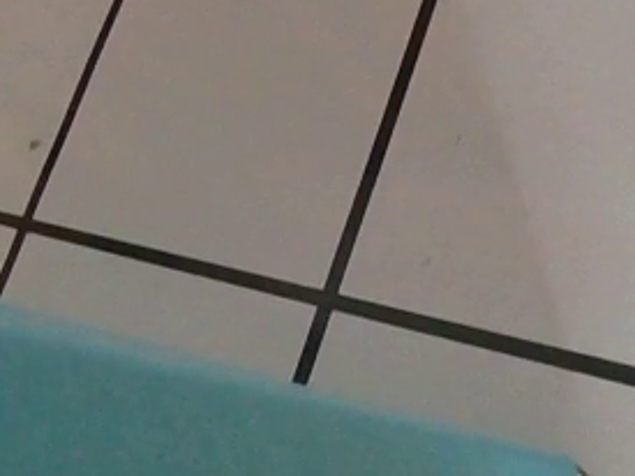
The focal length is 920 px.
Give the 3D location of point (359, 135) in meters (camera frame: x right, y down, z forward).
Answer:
(0.010, -0.025, 0.221)

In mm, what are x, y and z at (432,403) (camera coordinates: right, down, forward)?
(24, 35, 190)

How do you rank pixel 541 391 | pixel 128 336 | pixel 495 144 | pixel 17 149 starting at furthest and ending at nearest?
1. pixel 17 149
2. pixel 128 336
3. pixel 495 144
4. pixel 541 391

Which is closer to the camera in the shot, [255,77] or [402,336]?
[402,336]

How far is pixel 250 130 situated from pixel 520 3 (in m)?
0.073

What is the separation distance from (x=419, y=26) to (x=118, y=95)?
0.292 feet

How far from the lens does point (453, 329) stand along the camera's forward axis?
19.4 cm

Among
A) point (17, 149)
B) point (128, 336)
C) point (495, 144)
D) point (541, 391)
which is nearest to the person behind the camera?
point (541, 391)

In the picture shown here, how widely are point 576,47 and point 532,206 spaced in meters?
0.039

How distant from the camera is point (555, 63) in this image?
20.6 centimetres

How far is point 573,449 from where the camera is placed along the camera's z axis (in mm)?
175

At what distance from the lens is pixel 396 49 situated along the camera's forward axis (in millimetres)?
226

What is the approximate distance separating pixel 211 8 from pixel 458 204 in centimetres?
9.8

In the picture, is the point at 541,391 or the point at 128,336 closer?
the point at 541,391

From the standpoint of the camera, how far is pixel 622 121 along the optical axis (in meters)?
0.195

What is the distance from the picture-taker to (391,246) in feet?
0.681

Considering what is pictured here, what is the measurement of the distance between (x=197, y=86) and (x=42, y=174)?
5.4cm

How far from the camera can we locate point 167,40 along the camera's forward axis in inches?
10.22

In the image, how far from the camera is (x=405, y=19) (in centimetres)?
22.8

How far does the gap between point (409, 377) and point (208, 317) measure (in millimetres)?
54

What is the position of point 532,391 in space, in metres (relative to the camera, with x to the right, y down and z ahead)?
(0.043, 0.031, 0.183)

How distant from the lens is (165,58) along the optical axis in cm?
25.7
